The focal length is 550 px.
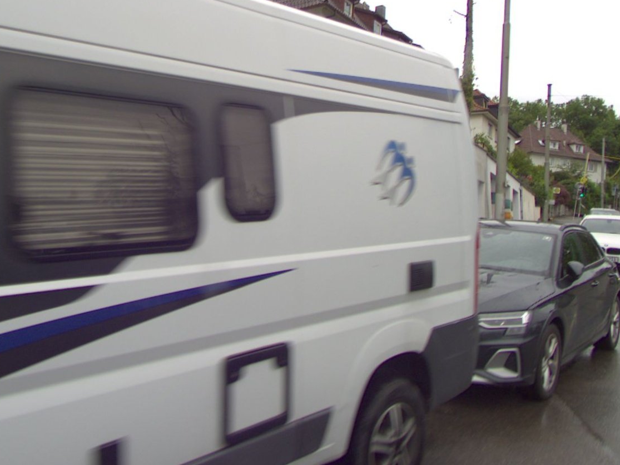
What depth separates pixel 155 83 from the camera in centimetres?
180

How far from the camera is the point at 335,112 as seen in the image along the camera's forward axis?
8.68 ft

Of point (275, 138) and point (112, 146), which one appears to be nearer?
point (112, 146)

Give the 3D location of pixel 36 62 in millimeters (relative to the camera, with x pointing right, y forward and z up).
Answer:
(-825, 1555, 495)

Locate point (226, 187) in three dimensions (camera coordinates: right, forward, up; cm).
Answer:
(-31, 202, 16)

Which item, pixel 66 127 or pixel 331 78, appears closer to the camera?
pixel 66 127

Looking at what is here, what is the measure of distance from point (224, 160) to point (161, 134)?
420mm

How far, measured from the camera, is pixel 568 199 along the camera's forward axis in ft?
182

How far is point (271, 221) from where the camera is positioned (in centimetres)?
217

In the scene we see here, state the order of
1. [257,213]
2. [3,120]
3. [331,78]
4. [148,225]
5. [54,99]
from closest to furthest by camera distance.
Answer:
1. [3,120]
2. [54,99]
3. [148,225]
4. [257,213]
5. [331,78]

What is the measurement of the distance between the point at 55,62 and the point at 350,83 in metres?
1.53

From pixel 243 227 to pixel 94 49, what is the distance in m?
0.79

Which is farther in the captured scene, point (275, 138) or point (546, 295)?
point (546, 295)

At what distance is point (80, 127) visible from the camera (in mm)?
1800

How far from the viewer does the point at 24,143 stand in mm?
1585

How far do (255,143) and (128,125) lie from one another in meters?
0.63

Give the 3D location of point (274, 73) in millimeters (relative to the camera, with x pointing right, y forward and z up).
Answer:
(-151, 2288, 639)

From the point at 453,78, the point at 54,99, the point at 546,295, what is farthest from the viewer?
the point at 546,295

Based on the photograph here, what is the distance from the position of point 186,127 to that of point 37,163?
65cm

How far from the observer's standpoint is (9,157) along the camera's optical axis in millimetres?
1461

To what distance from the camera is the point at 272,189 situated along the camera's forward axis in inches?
92.7

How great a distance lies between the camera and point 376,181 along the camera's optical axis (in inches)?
112

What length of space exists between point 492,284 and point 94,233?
3.98 metres
